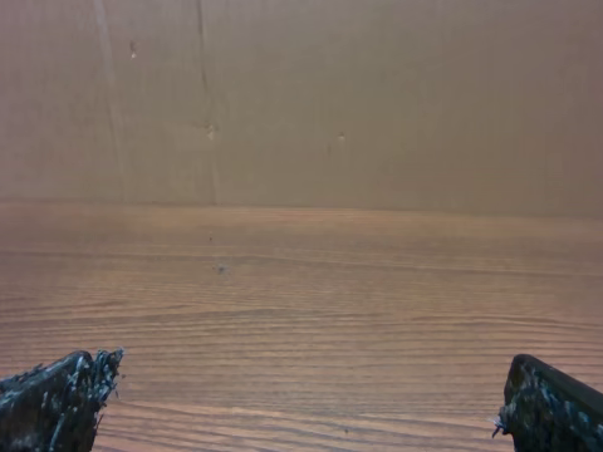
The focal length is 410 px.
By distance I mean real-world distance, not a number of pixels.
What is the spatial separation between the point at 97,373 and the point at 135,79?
22.72 inches

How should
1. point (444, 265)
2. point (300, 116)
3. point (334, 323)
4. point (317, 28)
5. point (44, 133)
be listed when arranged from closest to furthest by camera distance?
point (334, 323), point (444, 265), point (317, 28), point (300, 116), point (44, 133)

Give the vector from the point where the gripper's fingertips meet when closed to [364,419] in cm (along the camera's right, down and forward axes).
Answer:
(4.4, 10.6, 19.8)

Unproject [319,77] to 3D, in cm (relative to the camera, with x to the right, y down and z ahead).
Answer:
(2.5, -20.6, 56.0)

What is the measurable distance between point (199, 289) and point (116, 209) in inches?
11.11

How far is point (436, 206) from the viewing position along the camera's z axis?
62.6 centimetres

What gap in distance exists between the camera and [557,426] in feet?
0.248

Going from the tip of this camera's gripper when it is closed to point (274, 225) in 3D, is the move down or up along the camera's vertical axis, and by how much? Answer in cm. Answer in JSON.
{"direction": "up", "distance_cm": 3.5}

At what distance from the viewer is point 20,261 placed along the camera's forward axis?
0.493 m

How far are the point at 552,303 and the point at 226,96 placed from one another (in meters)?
0.482

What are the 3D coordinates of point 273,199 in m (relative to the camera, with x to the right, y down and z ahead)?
(-0.044, -0.042, 0.640)

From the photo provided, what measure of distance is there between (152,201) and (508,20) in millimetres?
569

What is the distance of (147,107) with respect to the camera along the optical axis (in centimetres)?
59.5

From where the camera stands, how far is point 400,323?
0.389m

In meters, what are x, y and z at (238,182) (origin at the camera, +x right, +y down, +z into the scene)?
(-0.098, -0.067, 0.632)

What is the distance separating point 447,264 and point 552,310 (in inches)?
4.72

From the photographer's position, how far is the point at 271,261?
1.622 feet

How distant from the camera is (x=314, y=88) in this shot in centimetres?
56.7

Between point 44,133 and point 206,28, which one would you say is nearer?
point 206,28

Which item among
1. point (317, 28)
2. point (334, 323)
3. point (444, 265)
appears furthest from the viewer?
point (317, 28)

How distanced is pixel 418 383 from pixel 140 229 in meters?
0.423

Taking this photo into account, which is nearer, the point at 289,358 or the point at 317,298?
the point at 289,358

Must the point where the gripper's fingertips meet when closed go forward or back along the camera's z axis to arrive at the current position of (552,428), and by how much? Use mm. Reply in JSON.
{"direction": "back", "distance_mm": 18}

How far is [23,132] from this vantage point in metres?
0.624

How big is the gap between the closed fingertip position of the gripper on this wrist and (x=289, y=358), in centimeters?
26.6

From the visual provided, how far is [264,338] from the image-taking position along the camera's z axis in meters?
0.372

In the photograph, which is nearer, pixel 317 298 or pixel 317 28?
pixel 317 298
